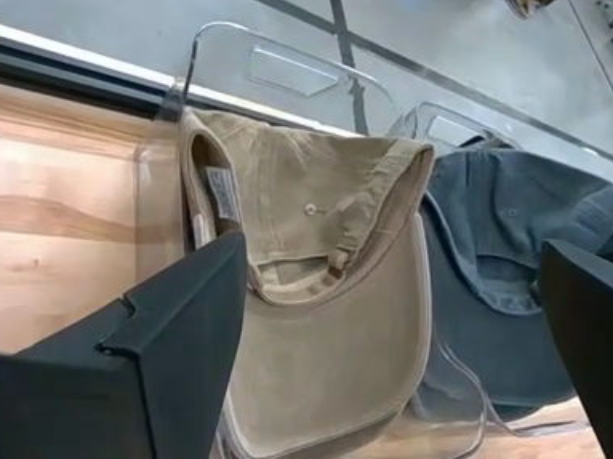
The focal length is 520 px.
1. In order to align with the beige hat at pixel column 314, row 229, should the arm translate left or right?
left
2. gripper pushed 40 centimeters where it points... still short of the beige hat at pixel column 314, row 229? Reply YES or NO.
NO.
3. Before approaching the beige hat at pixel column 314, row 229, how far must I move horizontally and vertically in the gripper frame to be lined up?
4.9 centimeters left; 11.5 centimeters down.
